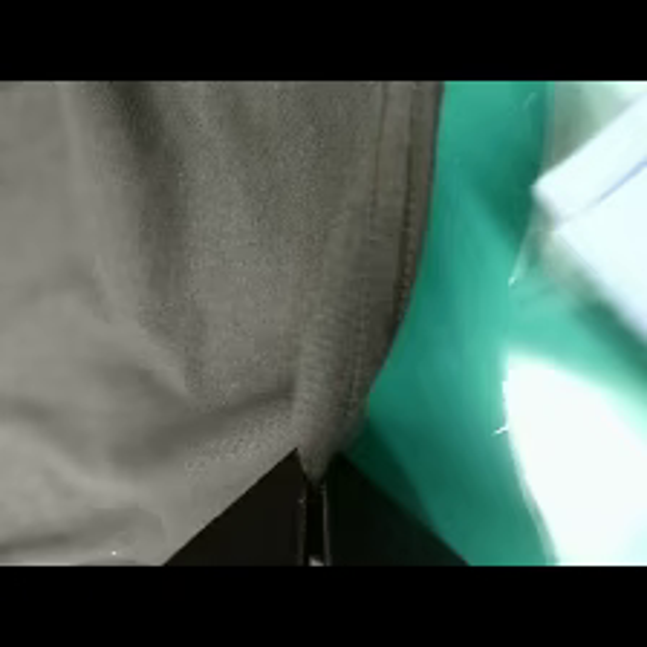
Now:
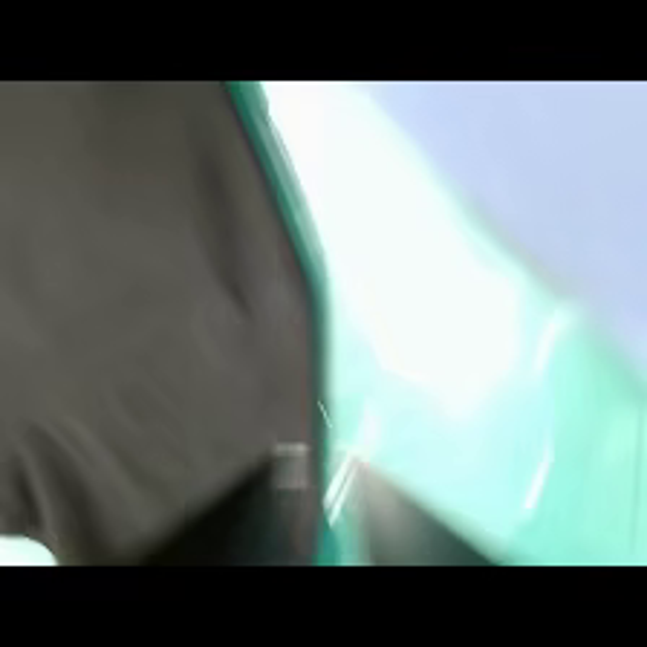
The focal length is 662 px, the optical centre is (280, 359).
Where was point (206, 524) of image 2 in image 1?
on the gripper
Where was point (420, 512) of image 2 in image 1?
on the gripper
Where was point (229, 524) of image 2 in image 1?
on the gripper
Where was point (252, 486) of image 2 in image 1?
on the gripper
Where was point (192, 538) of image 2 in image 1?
on the gripper
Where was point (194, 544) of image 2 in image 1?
on the gripper
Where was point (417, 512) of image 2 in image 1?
on the gripper
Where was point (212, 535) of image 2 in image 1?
on the gripper
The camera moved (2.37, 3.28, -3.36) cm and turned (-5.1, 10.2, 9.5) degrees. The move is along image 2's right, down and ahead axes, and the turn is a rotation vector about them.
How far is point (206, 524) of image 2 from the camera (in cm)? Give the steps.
Same point in image 1: it moves with the camera, so can't triangulate
Depth by eye ≈ 11.9 cm
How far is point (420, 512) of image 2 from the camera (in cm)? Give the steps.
Same point in image 1: it moves with the camera, so can't triangulate
Depth by eye ≈ 12.3 cm
